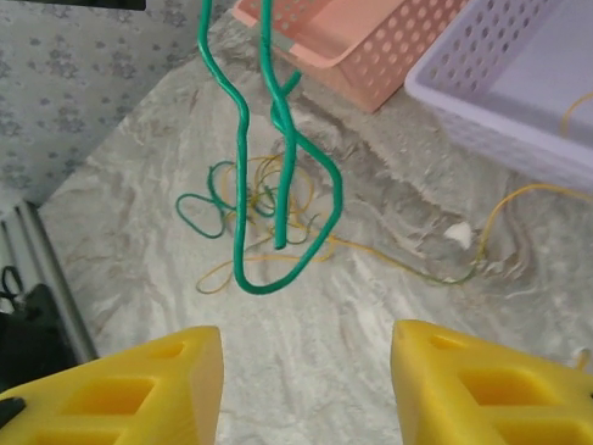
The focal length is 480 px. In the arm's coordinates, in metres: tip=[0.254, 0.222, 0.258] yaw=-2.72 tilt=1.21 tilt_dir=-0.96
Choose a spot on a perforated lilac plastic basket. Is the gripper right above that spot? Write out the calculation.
Perforated lilac plastic basket: pixel (582, 12)
Where the gripper would land: below the image
Error right in the image ~ 0.158 m
Error up in the image ~ 0.320 m
Image right, in the arm's axes = (cos(yaw), sin(yaw)) = (cos(-2.72), sin(-2.72)) = (-0.912, -0.409)
Image up, in the arm's axes = (-sin(yaw), cos(yaw)) = (0.409, -0.912)
Move = error right * image right + error up * image up = 0.158 * (-0.912, -0.409) + 0.320 * (0.409, -0.912) = (-0.013, -0.356) m
New position = tip + move = (0.254, 0.222) + (-0.013, -0.356) = (0.241, -0.134) m
Length of the move = sqrt((-0.013)**2 + (-0.356)**2) = 0.356 m
Lined up (within 0.02 m)? 0.356 >= 0.02, so no
